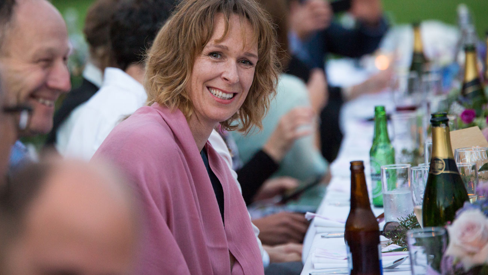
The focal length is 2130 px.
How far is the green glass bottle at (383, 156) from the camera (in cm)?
399.1
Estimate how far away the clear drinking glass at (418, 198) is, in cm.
358.8
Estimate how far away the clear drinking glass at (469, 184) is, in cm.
354.6
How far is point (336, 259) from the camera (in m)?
3.610
